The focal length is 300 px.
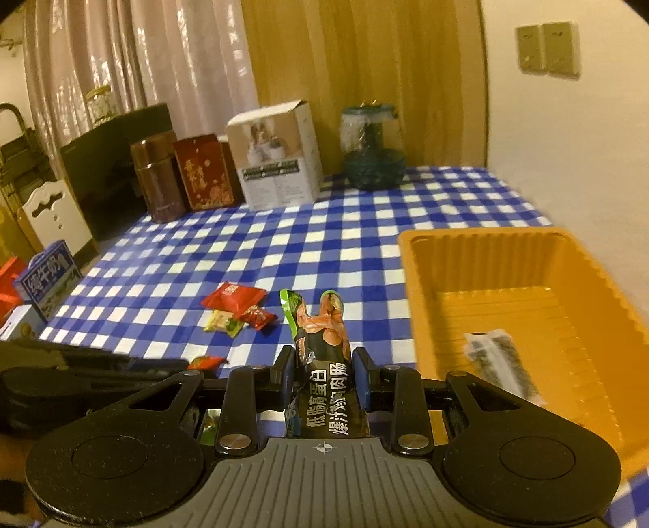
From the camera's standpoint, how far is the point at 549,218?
0.40 meters

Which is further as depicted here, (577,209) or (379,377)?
(577,209)

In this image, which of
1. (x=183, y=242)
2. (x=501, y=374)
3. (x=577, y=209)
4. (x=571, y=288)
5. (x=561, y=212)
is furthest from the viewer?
(x=183, y=242)

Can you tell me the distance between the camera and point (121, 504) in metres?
0.03

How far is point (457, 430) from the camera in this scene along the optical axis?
2.63 inches

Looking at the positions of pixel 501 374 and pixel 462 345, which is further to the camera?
pixel 462 345

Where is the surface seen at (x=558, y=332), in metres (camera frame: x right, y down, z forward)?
(0.239, 0.052, 0.235)

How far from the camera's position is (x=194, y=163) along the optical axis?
1.801 ft

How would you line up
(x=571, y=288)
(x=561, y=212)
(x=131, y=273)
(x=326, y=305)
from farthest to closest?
(x=131, y=273)
(x=561, y=212)
(x=571, y=288)
(x=326, y=305)

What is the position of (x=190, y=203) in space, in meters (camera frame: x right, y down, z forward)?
(-0.289, -0.170, 0.609)

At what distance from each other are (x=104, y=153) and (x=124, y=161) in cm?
8.2

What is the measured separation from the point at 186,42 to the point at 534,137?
5.089ft

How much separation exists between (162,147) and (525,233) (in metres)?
0.66

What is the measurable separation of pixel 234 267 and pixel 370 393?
36.5cm

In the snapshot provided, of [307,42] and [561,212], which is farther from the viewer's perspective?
[307,42]

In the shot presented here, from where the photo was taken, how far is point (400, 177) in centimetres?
54.6

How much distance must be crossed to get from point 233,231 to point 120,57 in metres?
1.53

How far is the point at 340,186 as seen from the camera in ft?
1.98

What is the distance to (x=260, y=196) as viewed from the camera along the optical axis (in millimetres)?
556

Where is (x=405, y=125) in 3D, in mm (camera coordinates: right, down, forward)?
(180, -336, 579)

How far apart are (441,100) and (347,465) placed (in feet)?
2.27

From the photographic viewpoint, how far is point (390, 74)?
513 mm

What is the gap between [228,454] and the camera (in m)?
0.05
